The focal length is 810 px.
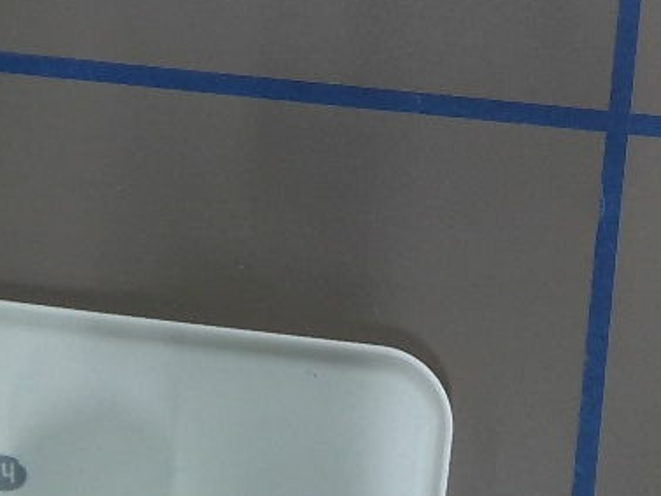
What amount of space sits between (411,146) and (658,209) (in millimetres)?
117

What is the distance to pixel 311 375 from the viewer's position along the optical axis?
373mm

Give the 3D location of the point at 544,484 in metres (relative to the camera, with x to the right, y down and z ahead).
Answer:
(0.097, 0.107, 0.366)

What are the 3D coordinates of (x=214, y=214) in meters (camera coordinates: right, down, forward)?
(-0.054, -0.016, 0.382)

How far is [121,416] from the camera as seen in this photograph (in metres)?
0.382

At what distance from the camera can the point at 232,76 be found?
0.381m

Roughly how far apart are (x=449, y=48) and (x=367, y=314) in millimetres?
130

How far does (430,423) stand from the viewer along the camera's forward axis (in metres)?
0.368

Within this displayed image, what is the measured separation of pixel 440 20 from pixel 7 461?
0.286 m

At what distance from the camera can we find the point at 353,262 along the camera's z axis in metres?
0.375

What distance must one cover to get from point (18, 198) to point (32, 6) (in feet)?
0.303

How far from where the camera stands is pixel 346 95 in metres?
0.376

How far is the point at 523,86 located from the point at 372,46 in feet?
0.239

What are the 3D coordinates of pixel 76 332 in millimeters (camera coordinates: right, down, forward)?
(-117, 38, 383)

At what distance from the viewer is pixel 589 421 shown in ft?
1.195

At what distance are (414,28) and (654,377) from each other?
0.640ft

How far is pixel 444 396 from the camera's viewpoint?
35.9 cm

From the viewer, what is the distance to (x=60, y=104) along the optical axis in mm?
389
